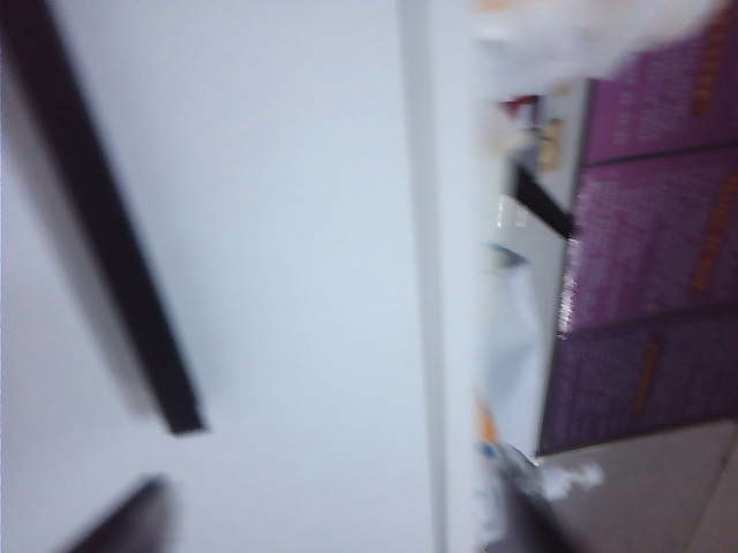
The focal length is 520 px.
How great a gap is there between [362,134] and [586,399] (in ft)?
4.248

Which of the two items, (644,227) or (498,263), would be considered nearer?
(498,263)

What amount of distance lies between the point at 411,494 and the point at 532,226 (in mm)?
842

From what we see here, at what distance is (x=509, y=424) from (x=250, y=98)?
1.817ft

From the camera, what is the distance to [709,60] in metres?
0.891

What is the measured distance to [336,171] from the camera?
158mm

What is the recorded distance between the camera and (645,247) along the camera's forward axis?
1.081 m

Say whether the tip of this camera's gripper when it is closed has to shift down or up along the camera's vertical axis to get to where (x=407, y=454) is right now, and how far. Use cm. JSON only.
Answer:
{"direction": "down", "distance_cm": 4.0}

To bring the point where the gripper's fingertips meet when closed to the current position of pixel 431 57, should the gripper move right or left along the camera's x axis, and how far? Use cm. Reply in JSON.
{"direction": "right", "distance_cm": 2.4}

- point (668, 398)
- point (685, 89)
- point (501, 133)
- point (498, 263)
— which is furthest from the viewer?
point (668, 398)

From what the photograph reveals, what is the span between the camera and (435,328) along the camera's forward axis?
198mm

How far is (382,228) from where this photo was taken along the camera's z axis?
0.171 m

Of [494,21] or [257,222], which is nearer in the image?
[257,222]

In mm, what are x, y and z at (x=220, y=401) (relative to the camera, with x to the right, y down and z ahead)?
(-59, 47, 197)

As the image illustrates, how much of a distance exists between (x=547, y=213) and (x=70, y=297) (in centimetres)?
38.5

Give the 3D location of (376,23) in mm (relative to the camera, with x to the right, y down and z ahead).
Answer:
(-1, -68, 141)

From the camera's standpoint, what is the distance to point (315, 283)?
0.584ft

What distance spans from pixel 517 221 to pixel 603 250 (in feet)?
0.689

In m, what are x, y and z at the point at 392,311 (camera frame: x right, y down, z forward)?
(0.005, 0.012, 0.190)

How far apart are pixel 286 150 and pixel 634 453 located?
5.078 ft

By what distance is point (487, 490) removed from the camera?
1.422 feet

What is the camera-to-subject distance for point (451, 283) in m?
0.186

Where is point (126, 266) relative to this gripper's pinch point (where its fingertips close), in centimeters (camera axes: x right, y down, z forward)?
(-6.2, -4.1, 5.4)

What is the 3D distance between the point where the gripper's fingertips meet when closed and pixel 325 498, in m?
0.155

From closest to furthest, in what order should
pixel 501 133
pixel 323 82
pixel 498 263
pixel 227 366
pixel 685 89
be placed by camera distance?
1. pixel 323 82
2. pixel 227 366
3. pixel 501 133
4. pixel 498 263
5. pixel 685 89

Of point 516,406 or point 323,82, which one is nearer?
point 323,82

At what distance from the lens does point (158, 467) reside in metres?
0.209
